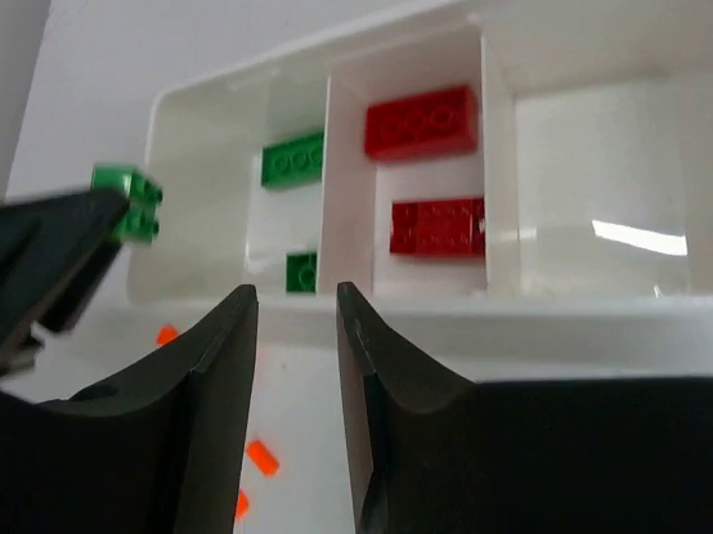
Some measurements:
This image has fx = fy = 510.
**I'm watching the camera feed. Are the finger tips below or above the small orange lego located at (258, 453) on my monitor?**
above

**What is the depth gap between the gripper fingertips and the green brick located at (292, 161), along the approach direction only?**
18.5 cm

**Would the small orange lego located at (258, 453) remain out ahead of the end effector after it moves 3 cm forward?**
no

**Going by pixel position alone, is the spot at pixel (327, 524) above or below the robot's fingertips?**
below

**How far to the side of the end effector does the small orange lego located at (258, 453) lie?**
left by 3.1 cm

